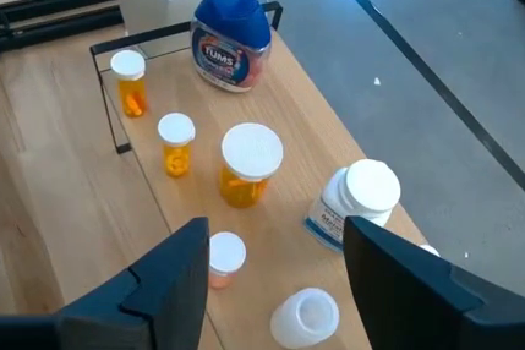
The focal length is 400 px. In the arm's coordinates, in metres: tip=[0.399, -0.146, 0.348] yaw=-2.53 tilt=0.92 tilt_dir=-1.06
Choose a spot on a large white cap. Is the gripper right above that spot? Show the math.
Large white cap: pixel (372, 180)
Spot straight below the gripper: (223, 342)
Gap right in the picture ≈ 0.093 m
Gap up in the picture ≈ 0.092 m
Picture right, in the arm's axes = (cos(yaw), sin(yaw)) = (cos(-2.53), sin(-2.53)) = (-0.819, -0.574)
Picture up, in the arm's axes = (-sin(yaw), cos(yaw)) = (0.574, -0.819)
Move = gap right × picture right + gap up × picture up = 0.093 × (-0.819, -0.574) + 0.092 × (0.574, -0.819) = (-0.023, -0.129) m
Target = tip + move = (0.399, -0.146) + (-0.023, -0.129) = (0.376, -0.275) m
Length of the move = √((-0.023)² + (-0.129)²) = 0.131 m
Lined up (within 0.02 m)? 0.131 ≥ 0.02, so no
